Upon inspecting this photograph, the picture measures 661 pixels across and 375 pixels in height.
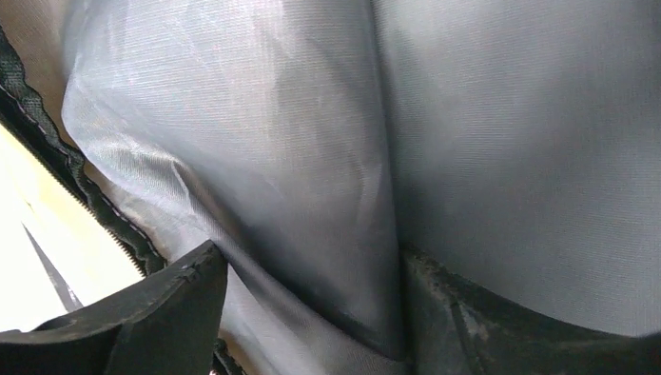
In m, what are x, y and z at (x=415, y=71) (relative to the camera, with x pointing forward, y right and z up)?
(0.111, 0.022, 0.031)

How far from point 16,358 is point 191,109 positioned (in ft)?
0.289

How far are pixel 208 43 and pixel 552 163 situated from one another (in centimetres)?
9.5

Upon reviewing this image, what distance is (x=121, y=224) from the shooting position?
0.187m

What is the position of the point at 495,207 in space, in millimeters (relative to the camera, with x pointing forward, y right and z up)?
(117, 46, -6)

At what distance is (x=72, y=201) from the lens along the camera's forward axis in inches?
7.19

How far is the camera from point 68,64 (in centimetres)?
15.3

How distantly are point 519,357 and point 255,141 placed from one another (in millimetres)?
82

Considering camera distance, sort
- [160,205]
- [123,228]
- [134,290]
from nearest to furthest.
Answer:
1. [134,290]
2. [160,205]
3. [123,228]

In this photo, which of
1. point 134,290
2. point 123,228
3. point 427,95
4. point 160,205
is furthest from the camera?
point 123,228

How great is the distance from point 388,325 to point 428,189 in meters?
0.043

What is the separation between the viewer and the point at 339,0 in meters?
0.102

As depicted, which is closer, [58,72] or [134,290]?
[134,290]

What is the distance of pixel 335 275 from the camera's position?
121 mm

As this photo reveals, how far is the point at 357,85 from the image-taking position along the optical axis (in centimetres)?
10.8

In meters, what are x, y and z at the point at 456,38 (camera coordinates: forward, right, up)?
(0.104, 0.031, 0.037)

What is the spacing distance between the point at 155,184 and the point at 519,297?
0.402 feet

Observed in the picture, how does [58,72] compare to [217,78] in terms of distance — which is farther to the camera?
[58,72]

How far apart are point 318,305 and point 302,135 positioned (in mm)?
53

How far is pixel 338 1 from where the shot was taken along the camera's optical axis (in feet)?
0.333

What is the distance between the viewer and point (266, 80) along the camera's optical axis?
0.107 metres

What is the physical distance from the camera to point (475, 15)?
0.330ft

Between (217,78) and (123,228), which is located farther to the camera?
(123,228)
